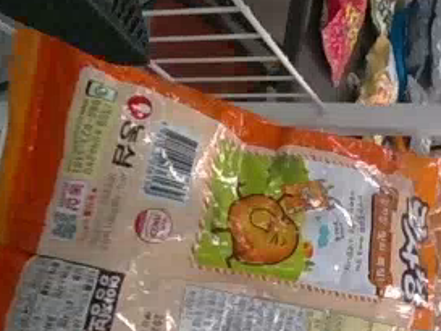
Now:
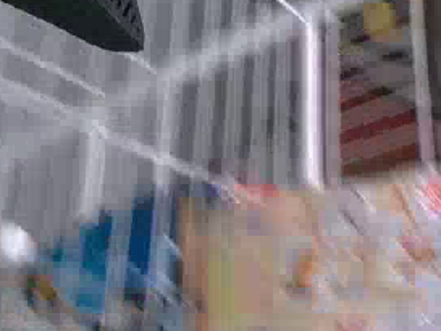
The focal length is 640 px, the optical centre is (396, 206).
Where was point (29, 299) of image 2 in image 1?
out of view
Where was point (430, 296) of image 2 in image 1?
out of view
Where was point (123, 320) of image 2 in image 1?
out of view
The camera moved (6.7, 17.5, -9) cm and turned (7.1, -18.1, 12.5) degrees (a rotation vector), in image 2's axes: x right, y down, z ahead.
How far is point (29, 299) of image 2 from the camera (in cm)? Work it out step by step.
Same point in image 1: out of view, so can't triangulate
Estimated depth ≈ 41.7 cm
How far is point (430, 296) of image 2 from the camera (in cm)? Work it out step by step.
Same point in image 1: out of view, so can't triangulate
Estimated depth ≈ 31.5 cm
